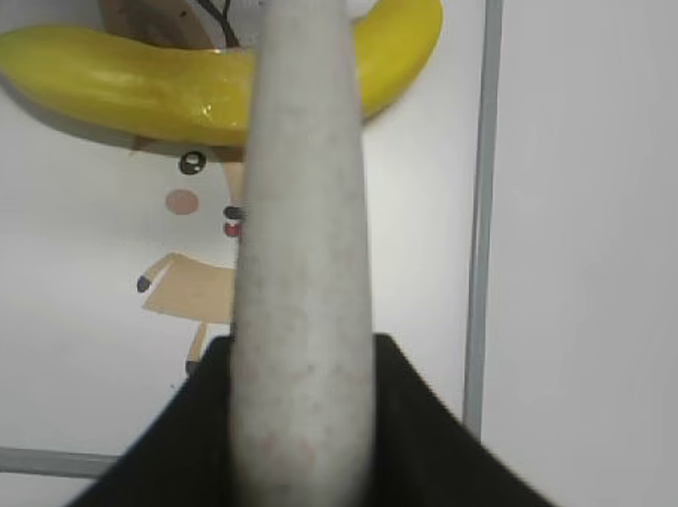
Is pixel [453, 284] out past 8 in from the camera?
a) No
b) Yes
b
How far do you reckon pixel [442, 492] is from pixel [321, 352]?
23 mm
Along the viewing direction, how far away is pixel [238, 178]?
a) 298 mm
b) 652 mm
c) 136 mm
a
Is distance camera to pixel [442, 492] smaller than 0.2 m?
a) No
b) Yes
b
